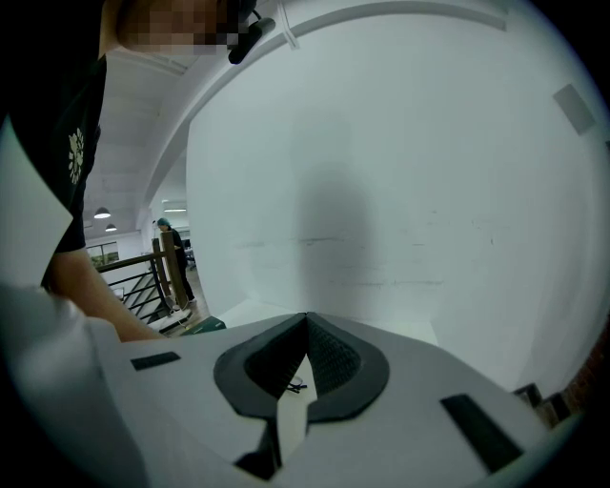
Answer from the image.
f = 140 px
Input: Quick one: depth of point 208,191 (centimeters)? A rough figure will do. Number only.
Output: 74
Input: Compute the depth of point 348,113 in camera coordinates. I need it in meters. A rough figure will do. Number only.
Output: 0.36
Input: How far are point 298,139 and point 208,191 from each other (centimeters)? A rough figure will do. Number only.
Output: 64
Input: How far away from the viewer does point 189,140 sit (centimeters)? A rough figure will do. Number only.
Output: 83
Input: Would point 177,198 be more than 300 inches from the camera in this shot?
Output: no
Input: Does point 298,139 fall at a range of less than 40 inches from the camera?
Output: yes
